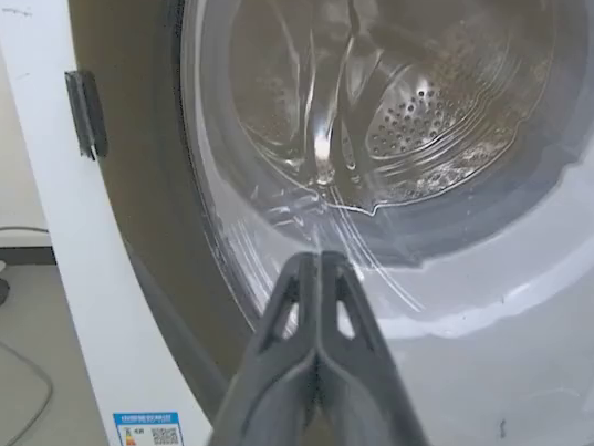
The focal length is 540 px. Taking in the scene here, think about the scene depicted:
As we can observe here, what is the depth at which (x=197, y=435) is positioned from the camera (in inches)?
23.14

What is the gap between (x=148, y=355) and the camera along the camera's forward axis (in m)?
0.535

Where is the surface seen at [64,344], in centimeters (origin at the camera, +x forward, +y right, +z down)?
(89.8, -38.0, 20.0)

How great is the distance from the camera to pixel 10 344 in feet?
2.988

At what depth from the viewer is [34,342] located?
0.911 meters

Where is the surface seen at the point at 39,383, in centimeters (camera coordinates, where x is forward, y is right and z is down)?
(82.5, -38.7, 24.2)

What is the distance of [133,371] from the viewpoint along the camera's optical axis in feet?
1.789

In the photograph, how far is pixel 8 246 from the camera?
1.090m

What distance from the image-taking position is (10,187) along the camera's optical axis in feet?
3.428

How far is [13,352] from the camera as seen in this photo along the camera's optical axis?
0.894m

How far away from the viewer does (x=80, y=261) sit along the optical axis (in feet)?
1.591

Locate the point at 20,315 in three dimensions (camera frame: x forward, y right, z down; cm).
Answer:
(98.2, -49.2, 16.6)
